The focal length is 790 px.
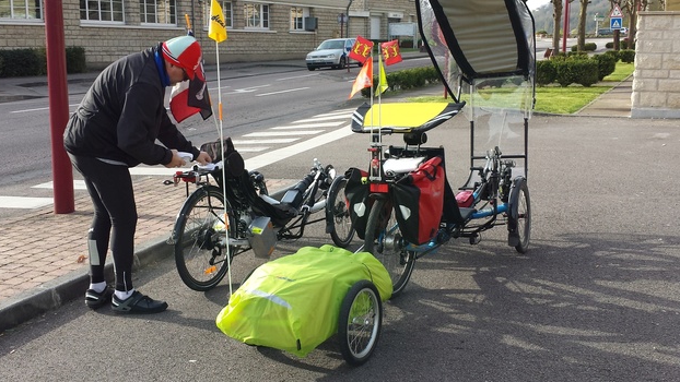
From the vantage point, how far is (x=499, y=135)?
23.9ft

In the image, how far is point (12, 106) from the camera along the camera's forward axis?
20.5 meters

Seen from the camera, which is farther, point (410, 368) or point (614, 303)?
point (614, 303)

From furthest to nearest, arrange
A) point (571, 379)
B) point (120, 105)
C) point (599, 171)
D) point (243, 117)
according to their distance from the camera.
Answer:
point (243, 117) > point (599, 171) > point (120, 105) > point (571, 379)

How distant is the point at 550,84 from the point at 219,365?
869 inches

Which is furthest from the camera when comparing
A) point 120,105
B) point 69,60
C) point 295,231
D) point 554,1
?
point 554,1

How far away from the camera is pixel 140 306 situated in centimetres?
528

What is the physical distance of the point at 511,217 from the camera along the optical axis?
631 centimetres

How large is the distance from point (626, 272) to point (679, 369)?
1.86 metres

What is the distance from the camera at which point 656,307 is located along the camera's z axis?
5324mm

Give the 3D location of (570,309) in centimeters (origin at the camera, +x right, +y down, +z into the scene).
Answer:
(152, 79, 530)

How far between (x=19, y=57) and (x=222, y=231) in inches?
1017

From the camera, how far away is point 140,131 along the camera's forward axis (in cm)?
494

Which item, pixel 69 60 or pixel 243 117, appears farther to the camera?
pixel 69 60

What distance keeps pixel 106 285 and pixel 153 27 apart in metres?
33.5

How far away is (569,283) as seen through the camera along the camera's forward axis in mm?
5874

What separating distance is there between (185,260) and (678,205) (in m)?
5.44

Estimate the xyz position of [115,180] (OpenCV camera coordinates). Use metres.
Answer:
(-1.48, -0.07, 5.18)

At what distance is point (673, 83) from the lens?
16591 millimetres

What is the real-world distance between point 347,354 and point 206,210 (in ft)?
6.40

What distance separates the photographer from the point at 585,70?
78.3 feet

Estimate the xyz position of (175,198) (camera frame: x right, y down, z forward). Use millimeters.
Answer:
(-1822, 79, 8726)

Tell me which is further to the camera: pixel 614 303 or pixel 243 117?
pixel 243 117
